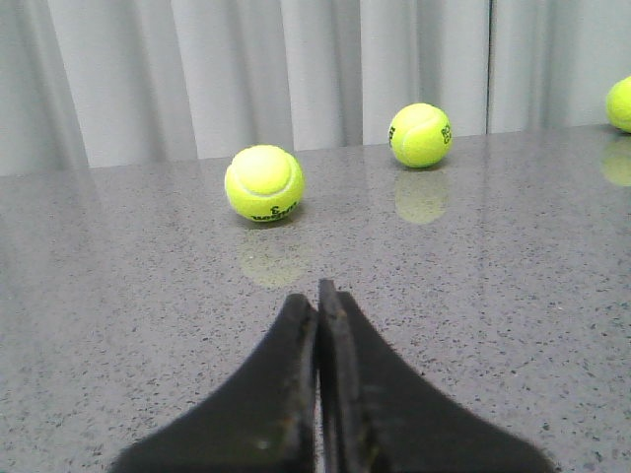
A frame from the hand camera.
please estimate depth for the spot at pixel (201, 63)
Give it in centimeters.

62.9 centimetres

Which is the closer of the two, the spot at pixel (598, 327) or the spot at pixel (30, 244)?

The spot at pixel (598, 327)

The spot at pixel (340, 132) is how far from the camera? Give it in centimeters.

66.3 centimetres

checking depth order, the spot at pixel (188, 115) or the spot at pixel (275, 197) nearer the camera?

The spot at pixel (275, 197)

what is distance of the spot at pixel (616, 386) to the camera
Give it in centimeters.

21.1 centimetres

